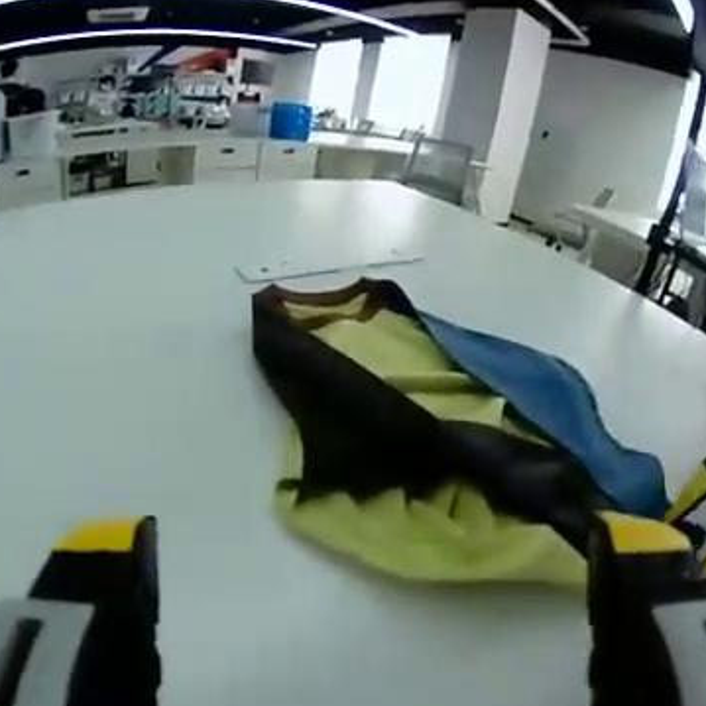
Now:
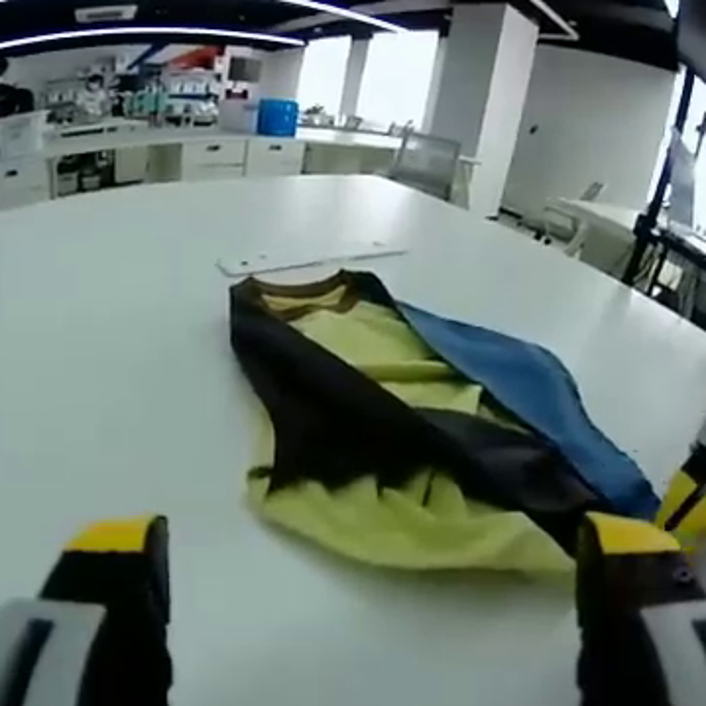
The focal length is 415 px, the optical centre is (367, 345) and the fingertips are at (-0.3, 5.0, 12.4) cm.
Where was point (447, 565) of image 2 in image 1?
[476, 578]
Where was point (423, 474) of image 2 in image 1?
[450, 487]
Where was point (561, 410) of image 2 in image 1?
[581, 422]
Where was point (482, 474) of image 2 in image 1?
[508, 487]
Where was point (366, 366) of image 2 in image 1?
[392, 377]
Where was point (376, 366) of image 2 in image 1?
[402, 377]
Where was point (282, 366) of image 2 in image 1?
[307, 376]
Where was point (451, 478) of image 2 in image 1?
[477, 491]
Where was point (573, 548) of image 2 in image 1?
[586, 548]
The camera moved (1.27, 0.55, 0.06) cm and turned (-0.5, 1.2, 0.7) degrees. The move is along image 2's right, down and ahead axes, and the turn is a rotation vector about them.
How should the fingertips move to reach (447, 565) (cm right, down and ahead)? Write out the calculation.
Same point in image 1: (476, 578)
Lens distortion: too large to triangulate
Estimated depth: about 18.4 cm
Right of the camera: about 4.0 cm
Down from the camera: about 11.0 cm
Offset = (right, down, depth) - fingertips = (4.0, 11.0, 18.4) - (-0.3, 5.0, 12.4) = (4.3, 6.0, 6.0) cm
Between the fingers? no
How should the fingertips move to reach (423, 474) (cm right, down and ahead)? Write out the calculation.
Same point in image 1: (450, 487)
Lens distortion: too large to triangulate
Estimated depth: about 24.3 cm
Right of the camera: about 3.4 cm
Down from the camera: about 7.9 cm
Offset = (right, down, depth) - fingertips = (3.4, 7.9, 24.3) - (-0.3, 5.0, 12.4) = (3.7, 2.9, 11.9) cm
Between the fingers? no
